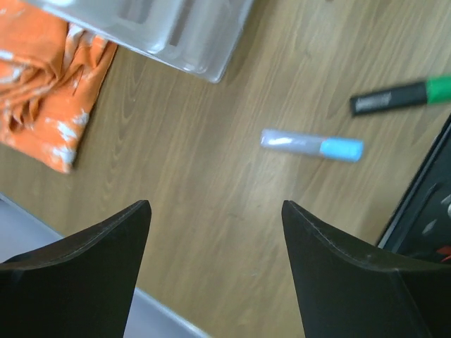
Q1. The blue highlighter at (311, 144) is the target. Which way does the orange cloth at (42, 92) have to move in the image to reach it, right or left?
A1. right

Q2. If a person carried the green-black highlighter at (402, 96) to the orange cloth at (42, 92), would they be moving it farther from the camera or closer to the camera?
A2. farther

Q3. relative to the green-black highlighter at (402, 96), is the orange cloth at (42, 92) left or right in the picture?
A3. left

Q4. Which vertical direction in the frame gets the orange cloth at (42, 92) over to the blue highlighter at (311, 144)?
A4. down

